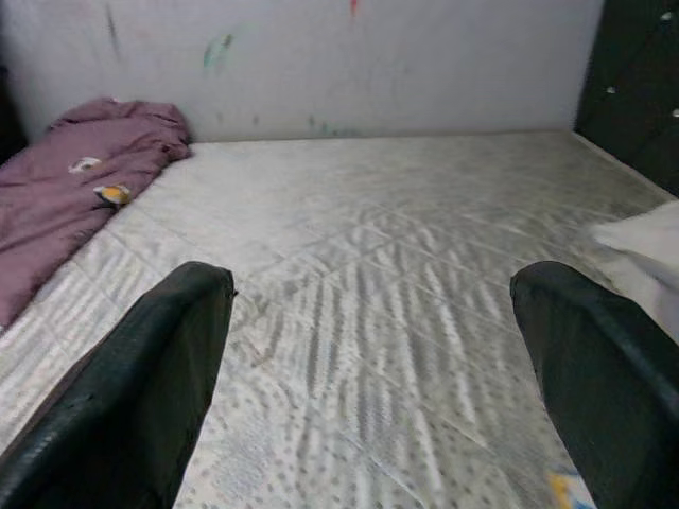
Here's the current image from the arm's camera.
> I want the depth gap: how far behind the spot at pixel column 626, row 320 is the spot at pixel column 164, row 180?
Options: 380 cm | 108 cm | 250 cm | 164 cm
108 cm
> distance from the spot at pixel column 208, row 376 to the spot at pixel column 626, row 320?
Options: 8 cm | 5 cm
8 cm
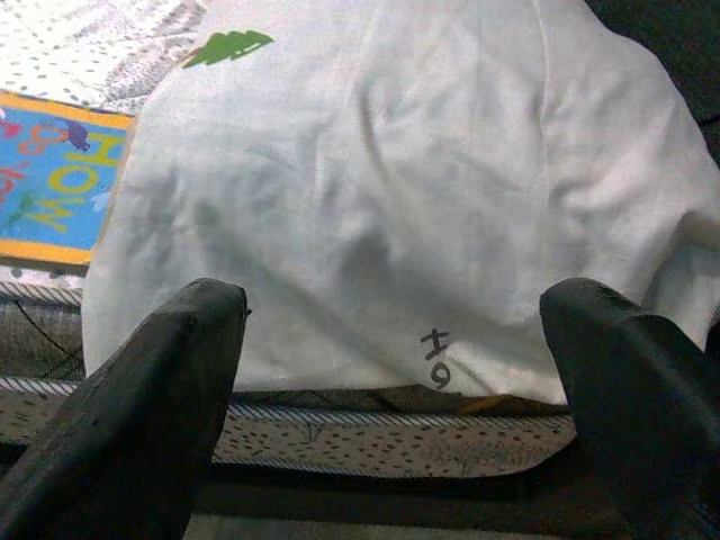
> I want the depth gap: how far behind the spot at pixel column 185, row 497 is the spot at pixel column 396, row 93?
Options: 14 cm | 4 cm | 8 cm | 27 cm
14 cm
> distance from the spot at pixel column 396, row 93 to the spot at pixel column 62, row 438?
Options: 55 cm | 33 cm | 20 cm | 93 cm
20 cm
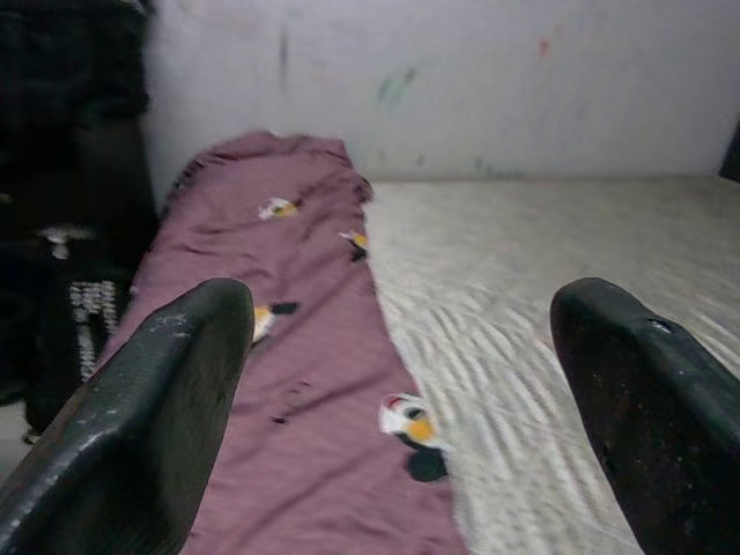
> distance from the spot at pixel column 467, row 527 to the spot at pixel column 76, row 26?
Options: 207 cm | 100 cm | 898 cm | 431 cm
100 cm
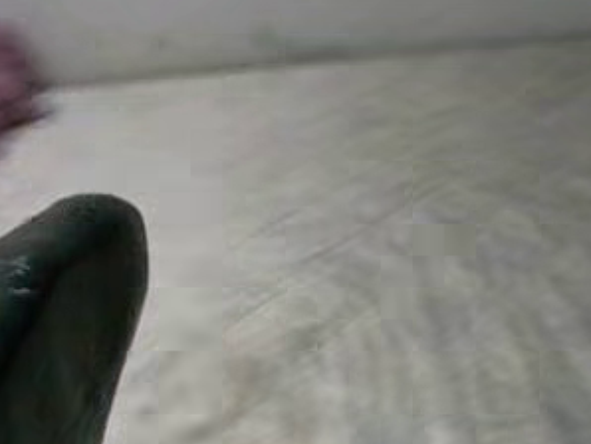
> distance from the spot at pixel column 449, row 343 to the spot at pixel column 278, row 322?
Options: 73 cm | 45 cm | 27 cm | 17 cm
17 cm
